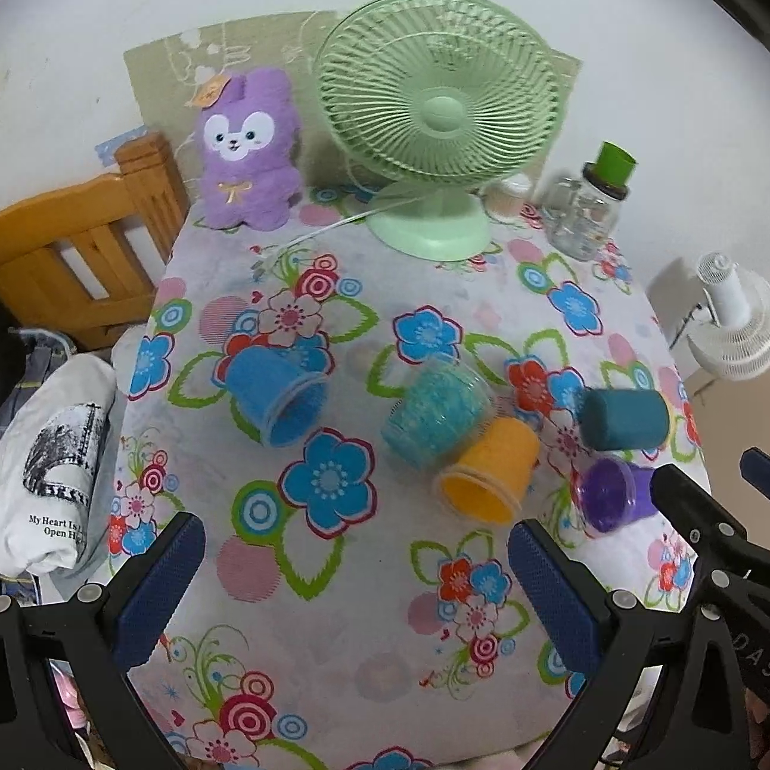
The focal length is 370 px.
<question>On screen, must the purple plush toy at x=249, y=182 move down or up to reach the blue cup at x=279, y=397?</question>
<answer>Down</answer>
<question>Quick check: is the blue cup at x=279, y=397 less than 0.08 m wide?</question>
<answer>Yes</answer>
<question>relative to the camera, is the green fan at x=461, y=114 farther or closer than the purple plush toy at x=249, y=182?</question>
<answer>Closer</answer>
